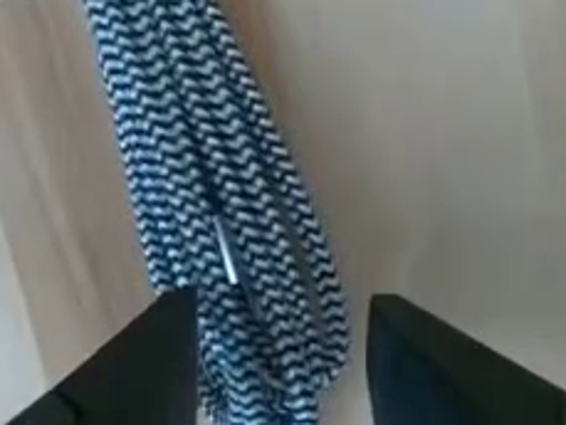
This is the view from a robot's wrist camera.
| more remote of point (159,282) and point (171,322) | point (159,282) |
| point (470,122) camera depth | 12.2 cm |
| spatial distance point (159,282) to point (470,122) | 5.2 cm |
| point (322,334) depth | 12.0 cm |
| camera range to point (512,58) | 11.7 cm |
| point (233,349) distance from lens | 11.8 cm |
| point (233,349) to point (77,132) dist | 5.1 cm |
